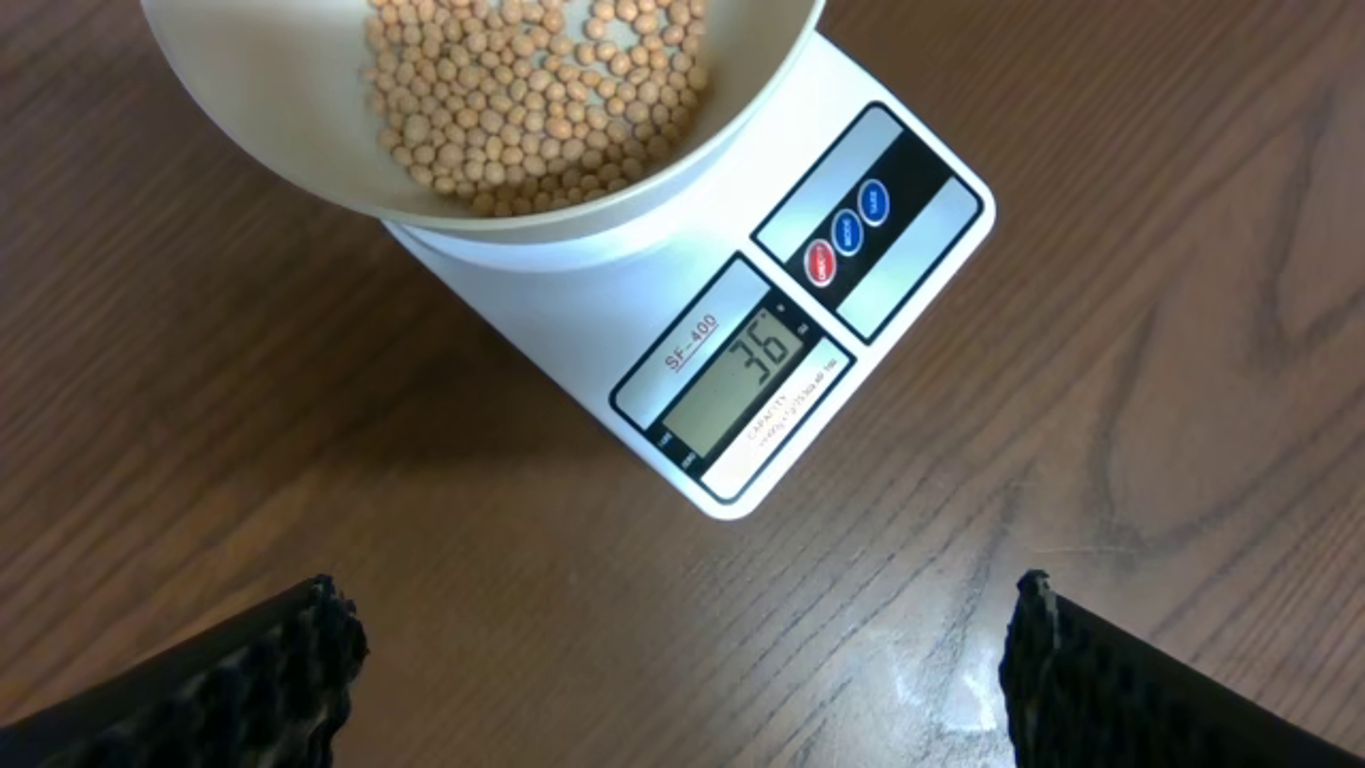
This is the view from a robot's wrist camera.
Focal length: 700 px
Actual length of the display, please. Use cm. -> 5.2 cm
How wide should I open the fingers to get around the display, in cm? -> 1.9 cm
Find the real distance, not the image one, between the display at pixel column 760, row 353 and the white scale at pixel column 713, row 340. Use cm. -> 1.7 cm
